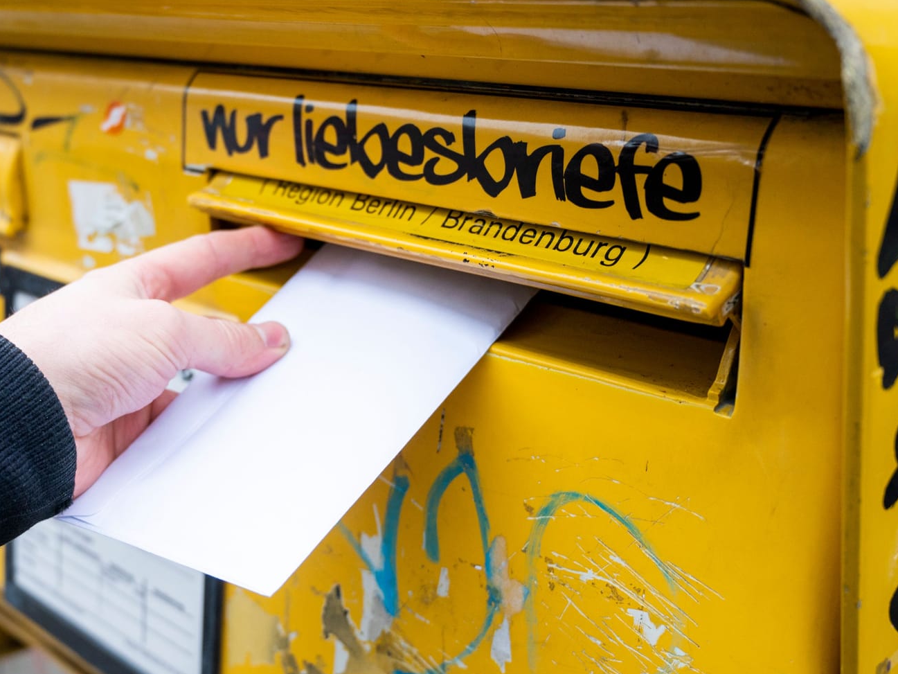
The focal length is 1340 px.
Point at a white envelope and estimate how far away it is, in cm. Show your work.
Position in the image: (300, 417)
Edges: (132, 544), (480, 277)
Size in pixels = sqrt((480 - 132)**2 + (544 - 277)**2) = 439 px
Real size ~ 16.0 cm
Distance = focal length * real size / size in pixels = 1340 * 16.0 / 439 = 48.8 cm
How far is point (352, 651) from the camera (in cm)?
55.2
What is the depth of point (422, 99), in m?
0.49
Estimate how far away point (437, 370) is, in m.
0.48
